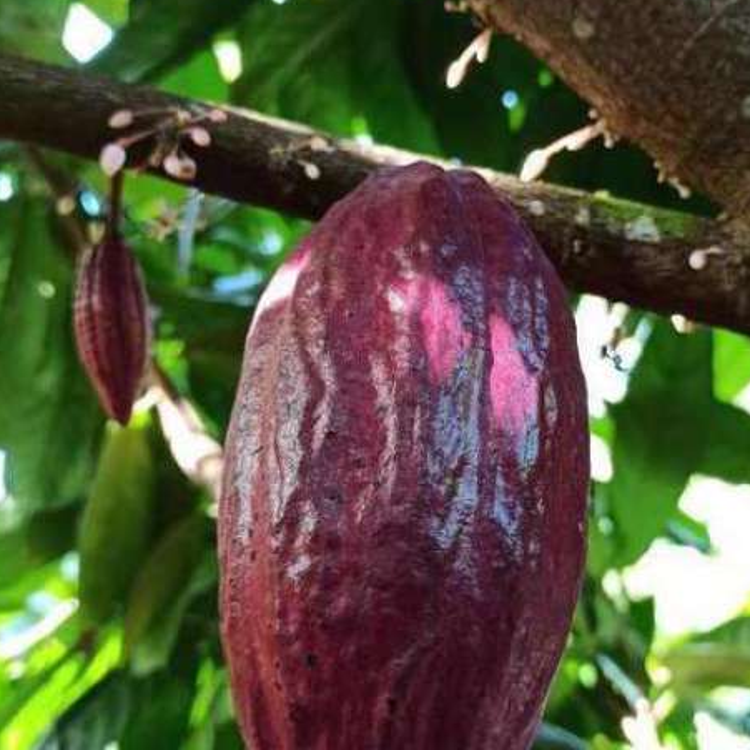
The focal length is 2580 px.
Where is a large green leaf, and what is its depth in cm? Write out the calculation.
Location: (20, 363)
Opposite edges: (4, 207), (37, 506)
Apparent span = √((37 - 4)² + (506 - 207)²) = 301 px
Physical span ≈ 20.1 cm
Depth = focal length × physical span / apparent span = 2580 × 20.1 / 301 = 172.3 cm
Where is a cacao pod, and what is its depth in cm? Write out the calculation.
Location: (115, 521)
Opposite edges: (97, 621), (133, 428)
Apparent span = √((133 - 97)² + (621 - 428)²) = 196 px
Physical span ≈ 12.6 cm
Depth = focal length × physical span / apparent span = 2580 × 12.6 / 196 = 165.9 cm
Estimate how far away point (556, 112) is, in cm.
170.5
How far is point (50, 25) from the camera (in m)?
1.62
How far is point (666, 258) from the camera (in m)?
1.25
